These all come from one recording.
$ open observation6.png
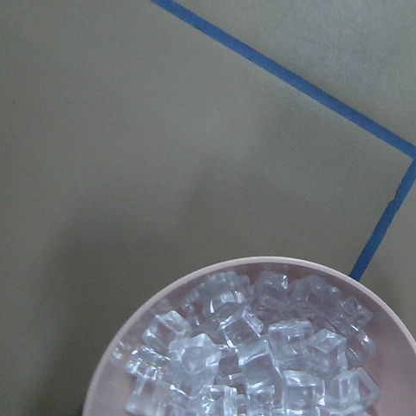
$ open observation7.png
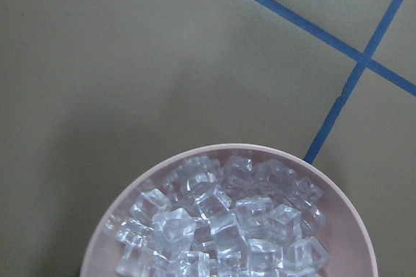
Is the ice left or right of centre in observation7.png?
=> right
